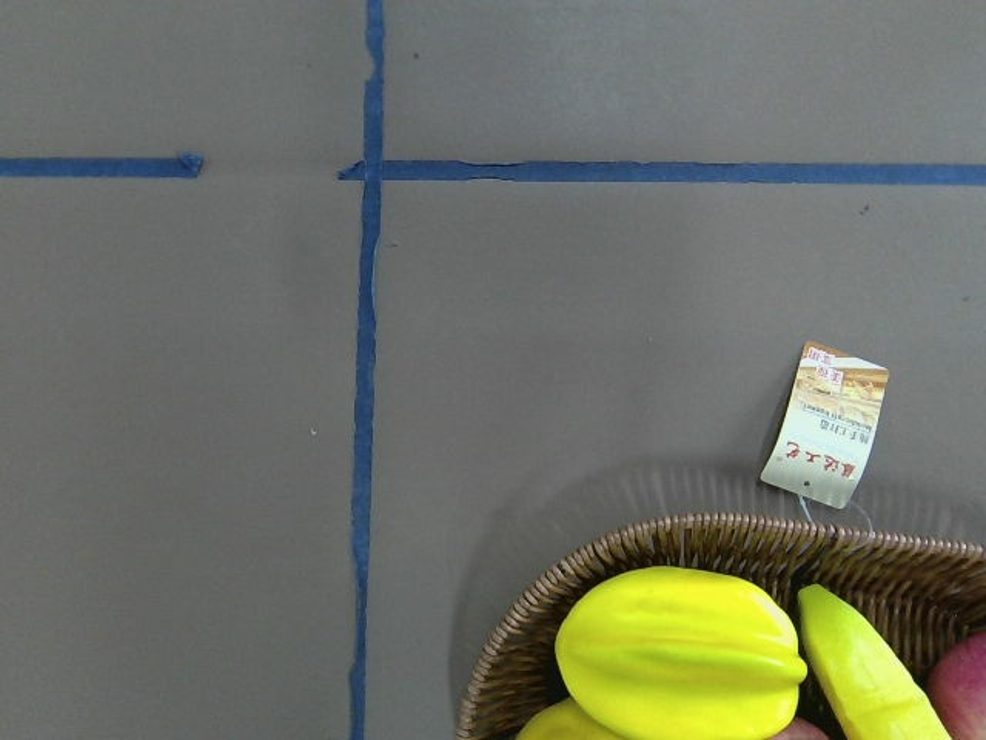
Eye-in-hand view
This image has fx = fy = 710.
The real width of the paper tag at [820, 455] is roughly 4.2cm.
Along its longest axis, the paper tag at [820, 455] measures 7.1cm.
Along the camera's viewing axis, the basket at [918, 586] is 32.5cm out.
